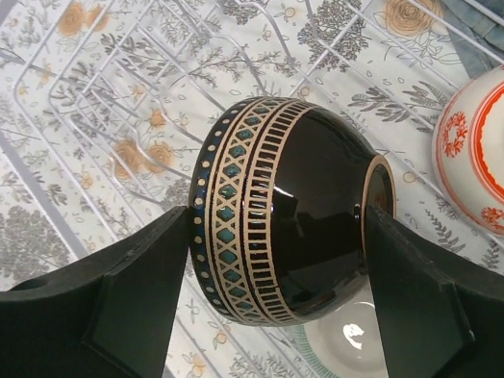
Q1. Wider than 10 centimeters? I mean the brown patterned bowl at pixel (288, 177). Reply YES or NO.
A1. NO.

